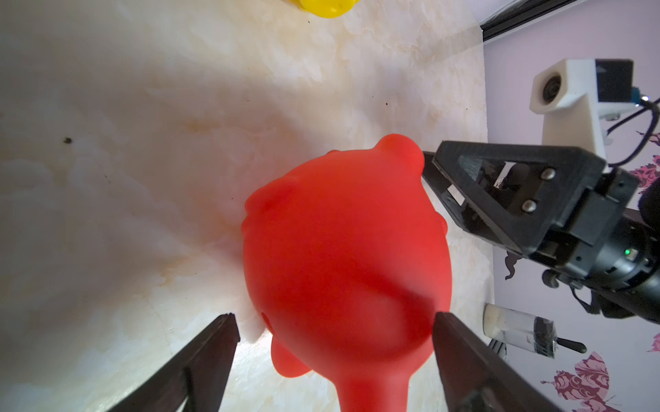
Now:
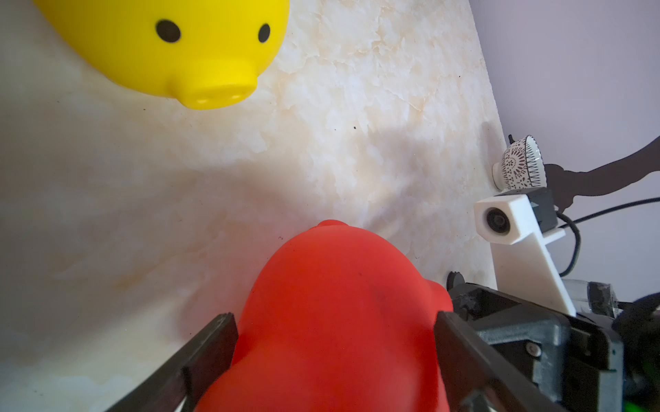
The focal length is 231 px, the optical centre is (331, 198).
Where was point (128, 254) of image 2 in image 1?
[203, 104]
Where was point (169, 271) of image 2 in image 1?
[229, 136]
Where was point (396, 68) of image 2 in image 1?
[424, 75]
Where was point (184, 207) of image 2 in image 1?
[252, 92]
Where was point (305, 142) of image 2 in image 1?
[349, 93]
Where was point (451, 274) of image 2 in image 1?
hidden
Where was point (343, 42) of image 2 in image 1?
[392, 32]
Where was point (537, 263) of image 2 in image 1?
moved
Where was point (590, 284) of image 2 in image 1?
[536, 318]
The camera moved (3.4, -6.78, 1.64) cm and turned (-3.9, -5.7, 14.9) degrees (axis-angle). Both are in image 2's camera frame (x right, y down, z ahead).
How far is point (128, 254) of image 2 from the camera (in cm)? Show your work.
In image 1: (203, 104)
Lens distortion: small
Without the rotation = (203, 104) rotated by (3.9, 5.7, -14.9) degrees = (208, 124)
Parallax in y = 124 - 254 = -130 px
Pixels from centre = 124 - 198 = -74 px
Depth = (focal length * move down - pixels from centre * move ahead) / parallax = (231 * (-6.78) - (-74) * 1.64) / (-130) = (-1566.18 - (-121.36)) / (-130) = -1444.82 / (-130) = 11.1 cm
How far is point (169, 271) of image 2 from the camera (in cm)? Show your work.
In image 1: (229, 136)
Lens distortion: small
Without the rotation = (229, 136) rotated by (3.9, 5.7, -14.9) degrees = (240, 147)
Parallax in y = 147 - 271 = -124 px
Pixels from centre = 147 - 198 = -51 px
Depth = (focal length * move down - pixels from centre * move ahead) / parallax = (231 * (-6.78) - (-51) * 1.64) / (-124) = (-1566.18 - (-83.64)) / (-124) = -1482.54 / (-124) = 12.0 cm
